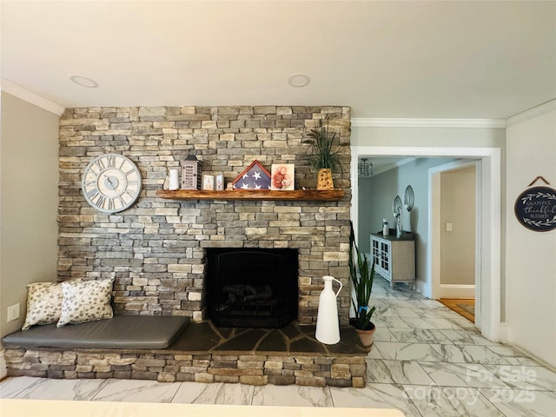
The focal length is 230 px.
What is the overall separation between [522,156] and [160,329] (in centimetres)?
376

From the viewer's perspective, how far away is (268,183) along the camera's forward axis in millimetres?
2150

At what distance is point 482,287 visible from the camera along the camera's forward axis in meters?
2.59

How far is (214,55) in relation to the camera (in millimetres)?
1471

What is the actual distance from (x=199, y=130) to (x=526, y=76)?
2.61 metres

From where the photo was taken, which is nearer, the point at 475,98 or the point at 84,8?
the point at 84,8

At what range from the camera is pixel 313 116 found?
219cm

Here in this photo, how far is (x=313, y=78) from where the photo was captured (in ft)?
5.64

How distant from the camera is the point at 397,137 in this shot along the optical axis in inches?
97.0

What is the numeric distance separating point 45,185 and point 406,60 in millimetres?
3125

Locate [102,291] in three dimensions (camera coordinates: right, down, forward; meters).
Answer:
(-1.57, 0.74, 2.07)

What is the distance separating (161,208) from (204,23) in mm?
1583

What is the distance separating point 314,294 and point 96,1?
7.87ft

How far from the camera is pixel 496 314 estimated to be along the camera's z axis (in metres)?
2.45

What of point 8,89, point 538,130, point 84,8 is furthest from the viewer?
point 538,130

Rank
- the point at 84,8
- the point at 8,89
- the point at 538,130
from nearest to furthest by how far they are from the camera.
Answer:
the point at 84,8
the point at 8,89
the point at 538,130

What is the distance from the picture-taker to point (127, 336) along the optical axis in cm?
182

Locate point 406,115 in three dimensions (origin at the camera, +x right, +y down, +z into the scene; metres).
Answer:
(1.30, -0.94, 2.36)

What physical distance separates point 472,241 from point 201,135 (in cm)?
433

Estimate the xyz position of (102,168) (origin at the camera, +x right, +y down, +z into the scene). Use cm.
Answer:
(-168, -39, 222)

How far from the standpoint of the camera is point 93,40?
1.35 metres
